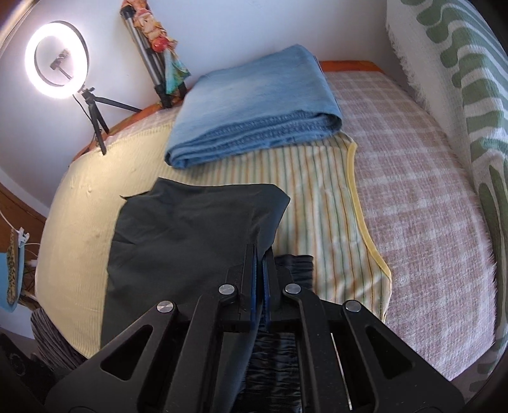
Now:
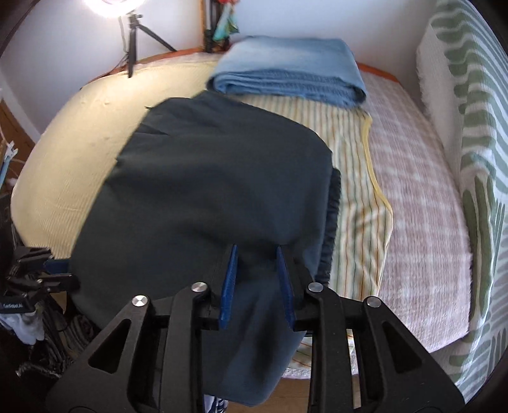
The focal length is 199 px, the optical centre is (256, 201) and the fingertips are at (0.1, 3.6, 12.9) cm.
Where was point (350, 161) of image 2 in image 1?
[334, 222]
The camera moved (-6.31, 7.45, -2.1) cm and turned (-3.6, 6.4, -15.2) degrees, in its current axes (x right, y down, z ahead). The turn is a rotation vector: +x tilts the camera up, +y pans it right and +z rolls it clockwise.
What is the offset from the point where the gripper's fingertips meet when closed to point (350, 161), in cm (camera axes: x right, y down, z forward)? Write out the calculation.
Same point in image 1: (334, 222)
Lens distortion: too large to triangulate
Estimated depth ≈ 21.9 cm
Right of the camera ≈ 11.3 cm
Down from the camera ≈ -4.8 cm
Offset = (right, down, depth) - fingertips = (11.3, -4.8, 21.9) - (0.1, 3.6, 12.9) = (11.2, -8.4, 9.0) cm
Would closing now pinch that exact spot? no
